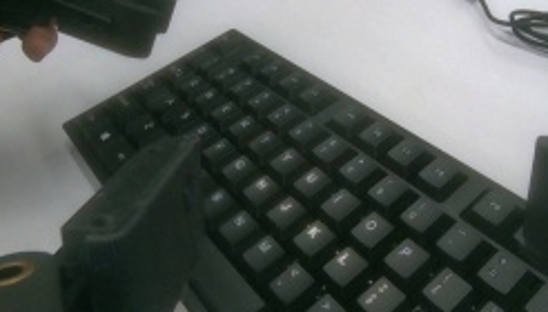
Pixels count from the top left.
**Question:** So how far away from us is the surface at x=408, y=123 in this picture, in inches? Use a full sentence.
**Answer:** The distance between the lens and the surface at x=408, y=123 is 10.4 in.

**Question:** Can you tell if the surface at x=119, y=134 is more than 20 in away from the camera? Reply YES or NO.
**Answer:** NO

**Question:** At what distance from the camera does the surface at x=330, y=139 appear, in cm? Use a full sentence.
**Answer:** Seen from the camera, the surface at x=330, y=139 lies at a depth of 23.5 cm.

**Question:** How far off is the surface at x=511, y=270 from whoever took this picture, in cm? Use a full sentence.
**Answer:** The z-distance from the camera to the surface at x=511, y=270 is 16.8 cm.

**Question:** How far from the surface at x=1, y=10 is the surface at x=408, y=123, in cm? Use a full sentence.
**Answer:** The Euclidean distance from the surface at x=408, y=123 to the surface at x=1, y=10 measures 19.8 cm.

